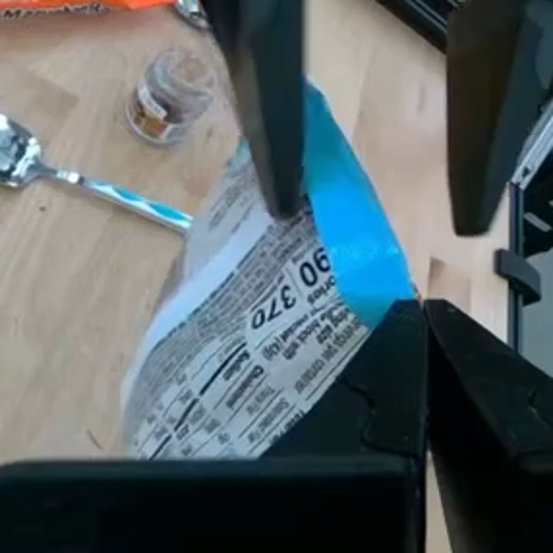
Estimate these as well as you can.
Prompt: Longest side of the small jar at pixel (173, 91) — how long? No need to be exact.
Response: 0.06 m

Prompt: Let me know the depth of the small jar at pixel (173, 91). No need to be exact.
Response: 0.35 m

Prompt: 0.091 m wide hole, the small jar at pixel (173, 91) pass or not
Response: yep

